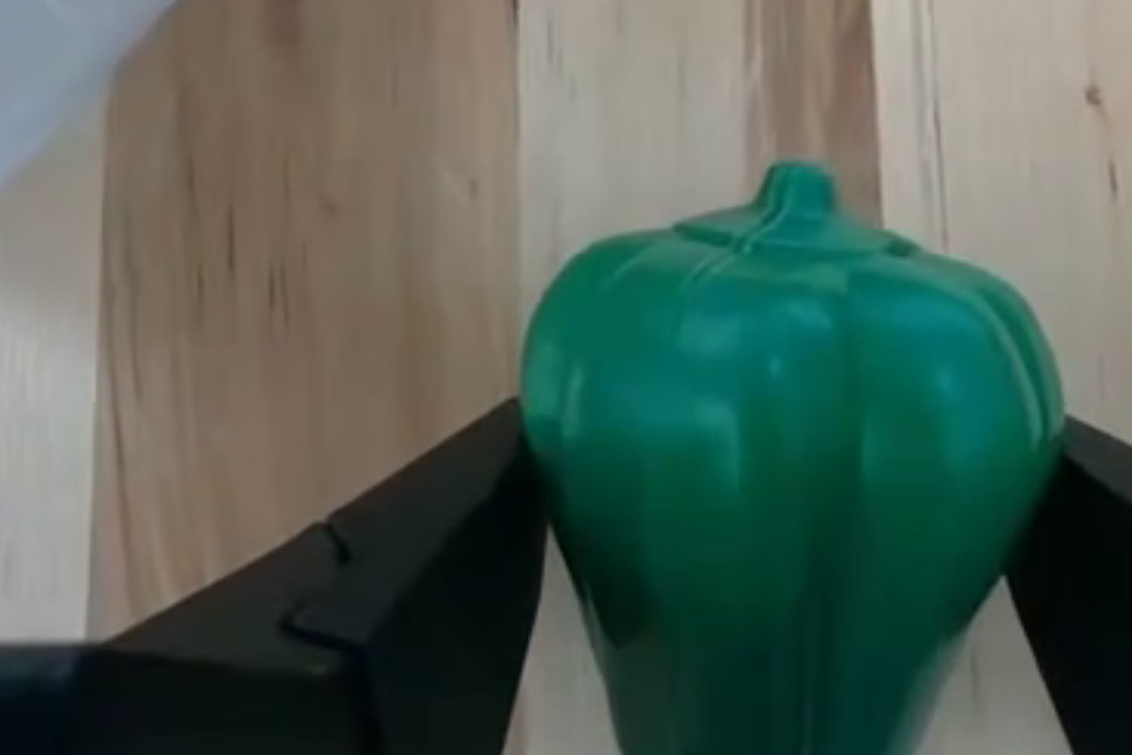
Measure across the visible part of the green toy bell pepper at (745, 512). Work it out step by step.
Real size ≈ 4.4 cm
Endpoints: (567, 566), (1065, 416)
Size in the image = √((1065 − 567)² + (566 − 416)²) = 520 px
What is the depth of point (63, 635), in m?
0.104
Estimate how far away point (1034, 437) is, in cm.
8.0
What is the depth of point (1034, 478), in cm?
8.2
